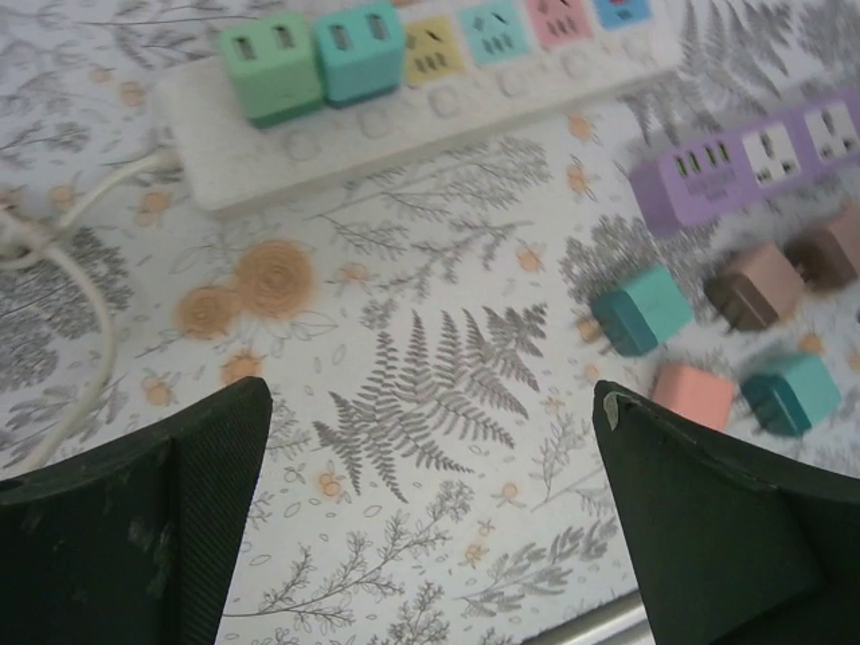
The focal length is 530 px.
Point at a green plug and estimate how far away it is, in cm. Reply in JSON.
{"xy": [266, 53], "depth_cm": 23.0}
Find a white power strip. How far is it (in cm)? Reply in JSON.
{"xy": [243, 167], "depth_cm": 27.2}
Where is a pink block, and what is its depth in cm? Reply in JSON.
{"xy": [696, 395], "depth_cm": 31.4}
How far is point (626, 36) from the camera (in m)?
0.313
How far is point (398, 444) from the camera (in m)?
0.310
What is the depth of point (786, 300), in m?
0.328
